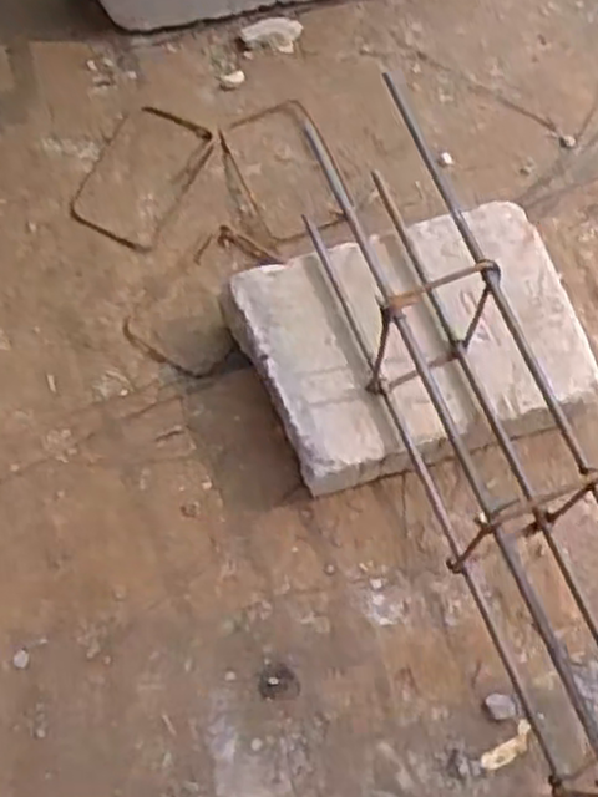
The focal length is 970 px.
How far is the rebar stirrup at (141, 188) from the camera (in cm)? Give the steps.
Opposite edges: (178, 116), (103, 236)
True span: about 13.6 cm
Apparent span = sqrt((178 - 103)^2 + (236 - 116)^2) = 142 px
Depth = focal length * true span / apparent span = 970 * 13.6 / 142 = 92.9 cm
